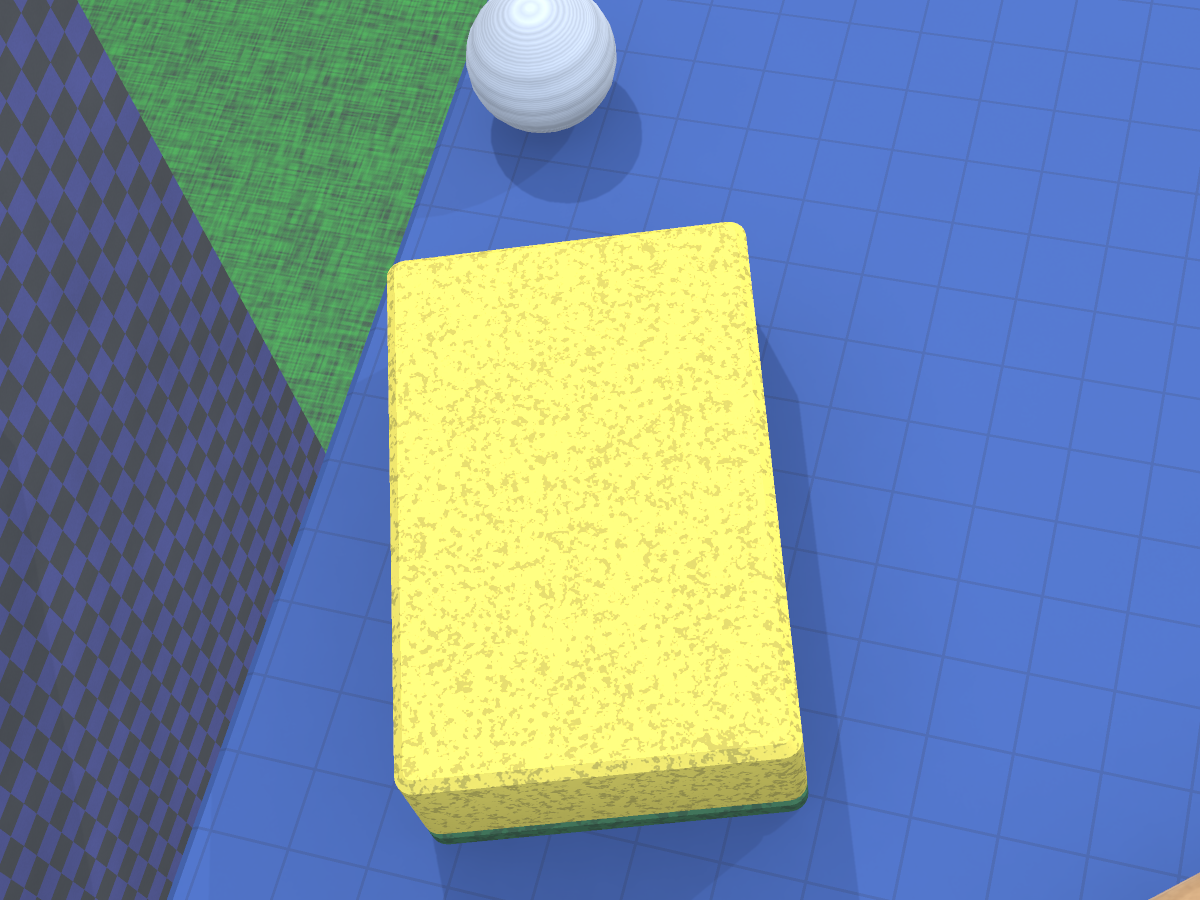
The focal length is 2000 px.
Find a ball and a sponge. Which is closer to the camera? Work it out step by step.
Ball: pixel (541, 61), depth: about 42.7 cm
Sponge: pixel (586, 540), depth: about 36.8 cm
Comparison: 36.8 < 42.7
Answer: sponge
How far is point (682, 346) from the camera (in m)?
0.384
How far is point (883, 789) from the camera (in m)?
0.376
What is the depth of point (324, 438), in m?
1.134
